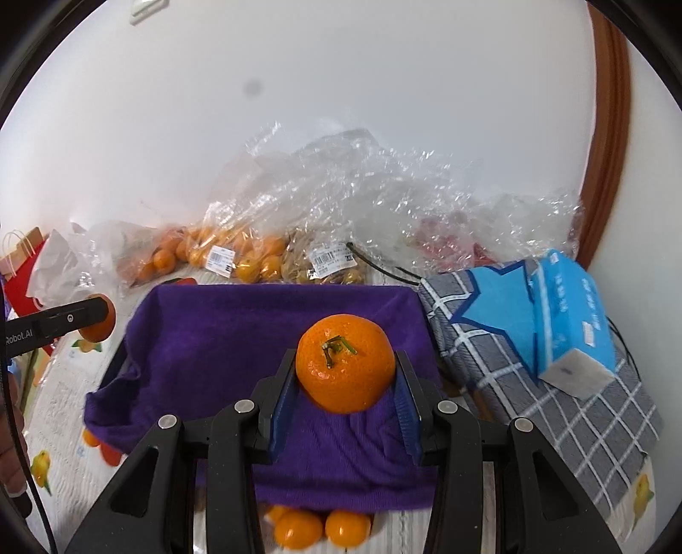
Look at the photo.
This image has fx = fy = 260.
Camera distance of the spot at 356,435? about 18.7 cm
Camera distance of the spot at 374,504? about 12.7 cm
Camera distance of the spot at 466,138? about 31.7 cm
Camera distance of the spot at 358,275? about 31.3 cm
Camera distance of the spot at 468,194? about 33.7 cm
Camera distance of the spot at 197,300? about 28.1 cm
